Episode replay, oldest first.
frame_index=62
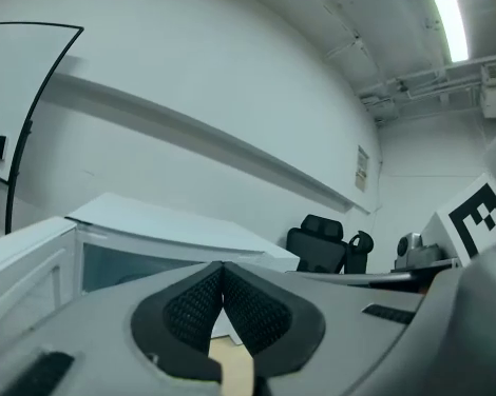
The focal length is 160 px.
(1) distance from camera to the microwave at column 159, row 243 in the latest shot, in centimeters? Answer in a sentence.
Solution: The microwave at column 159, row 243 in the latest shot sits 20.5 cm from the camera.
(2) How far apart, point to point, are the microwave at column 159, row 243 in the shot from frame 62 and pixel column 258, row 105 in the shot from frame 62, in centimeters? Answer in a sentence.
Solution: Pixel column 258, row 105 in the shot from frame 62 lies at a distance from the microwave at column 159, row 243 in the shot from frame 62 of about 113.8 cm.
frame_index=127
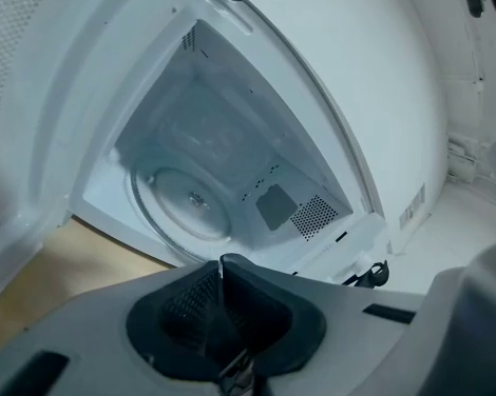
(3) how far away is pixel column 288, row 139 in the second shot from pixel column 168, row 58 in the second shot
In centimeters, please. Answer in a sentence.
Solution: A straight line from pixel column 168, row 58 in the second shot to pixel column 288, row 139 in the second shot would be 25.9 cm long.
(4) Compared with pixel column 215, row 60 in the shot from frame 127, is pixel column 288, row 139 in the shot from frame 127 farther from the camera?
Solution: Yes.
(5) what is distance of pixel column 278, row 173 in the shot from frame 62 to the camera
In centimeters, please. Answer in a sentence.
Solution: The estimated depth of pixel column 278, row 173 in the shot from frame 62 from the camera is 129.3 cm.
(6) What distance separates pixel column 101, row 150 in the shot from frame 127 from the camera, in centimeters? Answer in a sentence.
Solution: Measured from the camera, pixel column 101, row 150 in the shot from frame 127 is 8.6 cm away.
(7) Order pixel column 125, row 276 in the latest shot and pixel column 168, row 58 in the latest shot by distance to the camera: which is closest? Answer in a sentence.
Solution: In the comparison between pixel column 125, row 276 in the latest shot and pixel column 168, row 58 in the latest shot, the closer to the camera is pixel column 168, row 58 in the latest shot.
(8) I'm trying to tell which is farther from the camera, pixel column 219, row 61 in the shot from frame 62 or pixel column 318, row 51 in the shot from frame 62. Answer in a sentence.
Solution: Between pixel column 219, row 61 in the shot from frame 62 and pixel column 318, row 51 in the shot from frame 62, the more distant from the lens is pixel column 318, row 51 in the shot from frame 62.
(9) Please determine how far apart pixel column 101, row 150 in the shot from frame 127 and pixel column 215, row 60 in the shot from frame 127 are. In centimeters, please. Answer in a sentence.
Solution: A straight line from pixel column 101, row 150 in the shot from frame 127 to pixel column 215, row 60 in the shot from frame 127 would be 13.4 cm long.
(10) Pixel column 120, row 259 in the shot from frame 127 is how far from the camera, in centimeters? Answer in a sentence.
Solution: The depth at pixel column 120, row 259 in the shot from frame 127 is 13.6 cm.
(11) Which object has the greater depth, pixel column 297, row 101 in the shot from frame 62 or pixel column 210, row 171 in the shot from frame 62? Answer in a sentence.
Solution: Between pixel column 210, row 171 in the shot from frame 62 and pixel column 297, row 101 in the shot from frame 62, the one that lies farther from the camera is pixel column 297, row 101 in the shot from frame 62.
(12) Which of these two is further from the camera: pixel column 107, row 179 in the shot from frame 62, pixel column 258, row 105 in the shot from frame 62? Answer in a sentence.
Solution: Comparing how far pixel column 107, row 179 in the shot from frame 62 and pixel column 258, row 105 in the shot from frame 62 are from the camera, the farther is pixel column 258, row 105 in the shot from frame 62.
